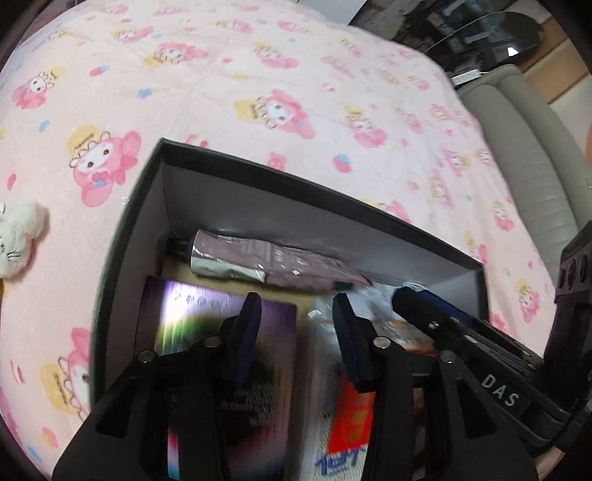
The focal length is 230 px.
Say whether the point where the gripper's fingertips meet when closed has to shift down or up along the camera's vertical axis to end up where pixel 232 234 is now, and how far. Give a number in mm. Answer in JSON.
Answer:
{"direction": "up", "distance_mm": 40}

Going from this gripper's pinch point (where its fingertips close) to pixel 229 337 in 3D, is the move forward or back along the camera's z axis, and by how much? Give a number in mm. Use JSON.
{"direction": "back", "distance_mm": 51}

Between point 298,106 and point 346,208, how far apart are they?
22.2cm

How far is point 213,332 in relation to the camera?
0.123m

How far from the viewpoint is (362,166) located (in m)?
0.285

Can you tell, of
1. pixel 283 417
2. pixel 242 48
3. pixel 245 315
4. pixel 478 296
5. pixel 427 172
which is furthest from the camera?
pixel 427 172

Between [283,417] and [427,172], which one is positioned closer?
[283,417]

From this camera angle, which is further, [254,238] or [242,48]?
[242,48]

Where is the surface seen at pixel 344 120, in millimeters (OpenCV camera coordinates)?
(77, -183, 306)

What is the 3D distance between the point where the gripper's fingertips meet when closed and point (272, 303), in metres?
0.021

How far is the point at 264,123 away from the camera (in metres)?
0.234

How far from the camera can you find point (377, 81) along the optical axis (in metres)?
0.441

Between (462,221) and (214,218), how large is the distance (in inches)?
17.70

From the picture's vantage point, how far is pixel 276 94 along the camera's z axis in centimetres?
26.0

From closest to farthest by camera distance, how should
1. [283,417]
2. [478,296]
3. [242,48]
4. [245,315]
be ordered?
[245,315], [283,417], [478,296], [242,48]

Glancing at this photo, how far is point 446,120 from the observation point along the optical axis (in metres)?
0.486

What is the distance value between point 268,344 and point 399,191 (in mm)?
276

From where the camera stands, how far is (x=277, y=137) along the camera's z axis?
0.774ft

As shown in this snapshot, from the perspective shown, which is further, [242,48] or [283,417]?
[242,48]

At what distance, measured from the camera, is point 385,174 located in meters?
0.301

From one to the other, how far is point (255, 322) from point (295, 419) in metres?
0.092

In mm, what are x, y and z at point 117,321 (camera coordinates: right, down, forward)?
(-75, 34, 71)

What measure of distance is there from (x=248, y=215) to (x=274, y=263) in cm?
3.5

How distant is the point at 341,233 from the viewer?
0.474 feet

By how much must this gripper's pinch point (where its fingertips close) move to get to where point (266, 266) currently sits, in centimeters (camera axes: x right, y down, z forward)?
(-1.7, -1.9, 1.2)

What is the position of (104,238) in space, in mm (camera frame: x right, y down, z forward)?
(-149, -2, 132)
